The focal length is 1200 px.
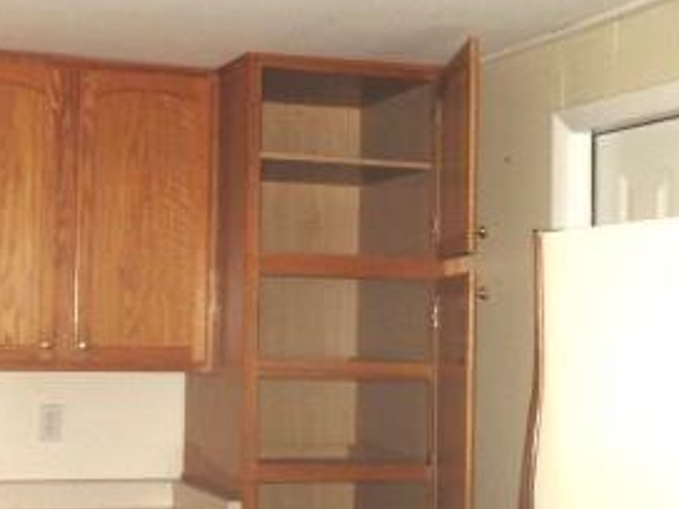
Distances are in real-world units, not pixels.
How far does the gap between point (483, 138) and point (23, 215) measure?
1320 mm

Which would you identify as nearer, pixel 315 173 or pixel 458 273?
pixel 458 273

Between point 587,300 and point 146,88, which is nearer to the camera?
point 587,300

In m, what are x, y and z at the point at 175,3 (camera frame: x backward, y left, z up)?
(-2.82, 0.39, 0.59)

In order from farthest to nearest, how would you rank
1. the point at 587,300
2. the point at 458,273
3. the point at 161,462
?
the point at 161,462 → the point at 458,273 → the point at 587,300

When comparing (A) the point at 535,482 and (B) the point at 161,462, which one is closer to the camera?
(A) the point at 535,482

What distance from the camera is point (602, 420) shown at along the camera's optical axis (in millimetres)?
2066

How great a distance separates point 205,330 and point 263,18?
1.00m

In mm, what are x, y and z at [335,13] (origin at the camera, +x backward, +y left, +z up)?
(-2938, 13, 581)

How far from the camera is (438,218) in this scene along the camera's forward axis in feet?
10.9

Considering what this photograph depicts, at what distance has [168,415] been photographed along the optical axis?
3.76 metres

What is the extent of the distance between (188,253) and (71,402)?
0.62 m

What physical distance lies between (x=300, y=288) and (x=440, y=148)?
79 cm

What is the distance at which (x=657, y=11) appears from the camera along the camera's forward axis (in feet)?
9.24

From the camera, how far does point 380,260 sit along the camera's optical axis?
3371mm

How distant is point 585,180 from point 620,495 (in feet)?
4.05

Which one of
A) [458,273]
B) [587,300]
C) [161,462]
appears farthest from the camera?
[161,462]

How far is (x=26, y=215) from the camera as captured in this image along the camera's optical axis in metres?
3.33

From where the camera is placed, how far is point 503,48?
3308mm

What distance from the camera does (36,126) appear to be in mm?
3349

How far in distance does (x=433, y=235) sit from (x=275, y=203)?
24.5 inches

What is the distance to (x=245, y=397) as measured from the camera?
3.28 m

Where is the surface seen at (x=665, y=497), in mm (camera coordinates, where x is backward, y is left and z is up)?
(-1902, -493, -374)
